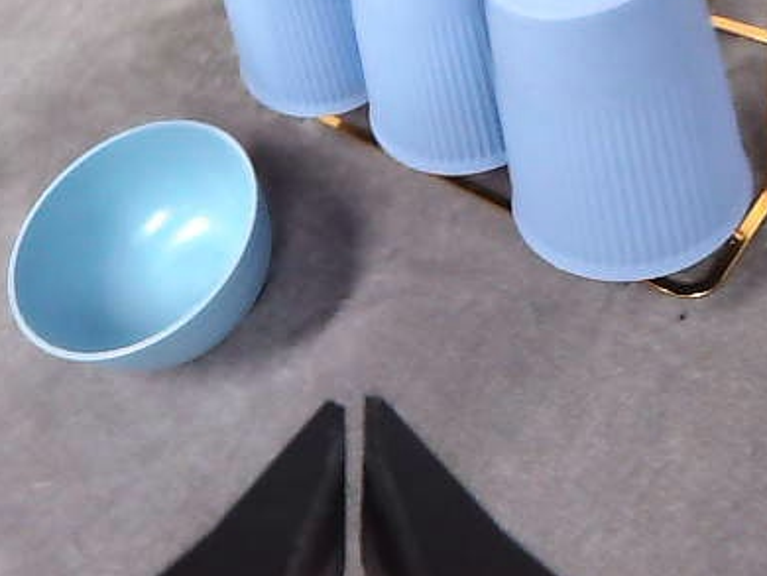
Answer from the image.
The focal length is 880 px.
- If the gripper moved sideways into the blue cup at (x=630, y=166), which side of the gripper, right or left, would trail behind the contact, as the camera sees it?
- left
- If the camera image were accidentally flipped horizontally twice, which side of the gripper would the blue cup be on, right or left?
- right
